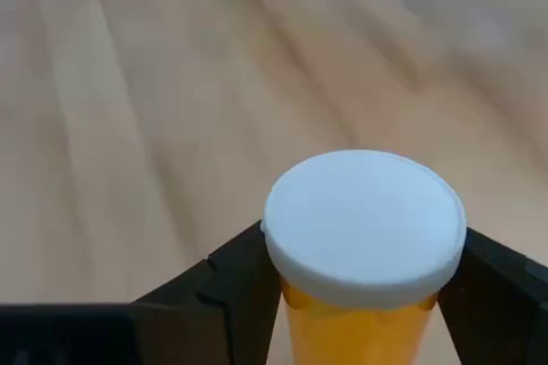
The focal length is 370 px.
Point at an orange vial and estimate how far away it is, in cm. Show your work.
Location: (363, 261)
Edge pixels: (270, 257), (460, 257)
Size in the image = 460 − 270 = 190 px
True size ≈ 4.0 cm
Depth = focal length × true size ÷ size in the image = 370 × 4.0 ÷ 190 = 7.8 cm
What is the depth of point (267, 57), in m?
0.308
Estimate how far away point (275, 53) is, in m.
0.312
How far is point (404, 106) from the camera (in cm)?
29.4
